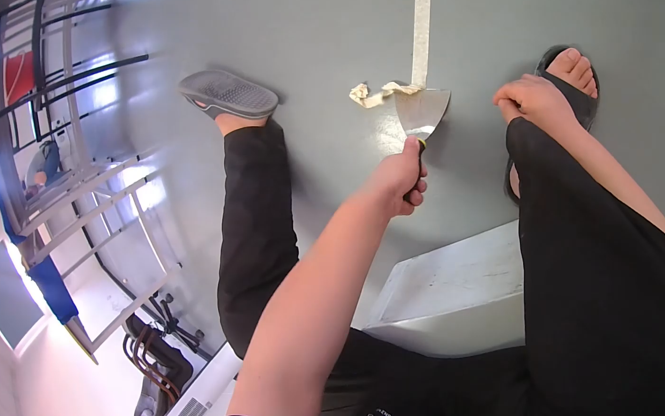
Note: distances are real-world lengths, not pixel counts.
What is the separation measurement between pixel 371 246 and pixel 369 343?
22.5 cm

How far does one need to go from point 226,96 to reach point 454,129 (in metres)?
0.458

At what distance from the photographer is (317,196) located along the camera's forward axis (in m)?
0.638

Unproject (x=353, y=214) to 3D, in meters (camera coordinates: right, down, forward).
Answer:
(0.023, 0.007, 0.329)

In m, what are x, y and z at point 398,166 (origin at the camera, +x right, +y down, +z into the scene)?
(0.087, -0.056, 0.377)

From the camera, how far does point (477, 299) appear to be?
359mm

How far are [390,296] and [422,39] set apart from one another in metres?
0.467

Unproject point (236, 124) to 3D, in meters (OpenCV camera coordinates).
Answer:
(-0.212, -0.180, 0.592)

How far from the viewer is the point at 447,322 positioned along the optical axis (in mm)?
380

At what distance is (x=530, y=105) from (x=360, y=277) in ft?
0.914

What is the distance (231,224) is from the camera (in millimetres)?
557

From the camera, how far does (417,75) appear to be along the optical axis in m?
0.432

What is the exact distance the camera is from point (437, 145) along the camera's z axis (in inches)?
19.20

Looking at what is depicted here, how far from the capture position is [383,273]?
64.6cm

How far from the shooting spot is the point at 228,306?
0.497 meters

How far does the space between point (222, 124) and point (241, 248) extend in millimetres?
281

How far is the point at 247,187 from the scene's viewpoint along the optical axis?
22.19 inches
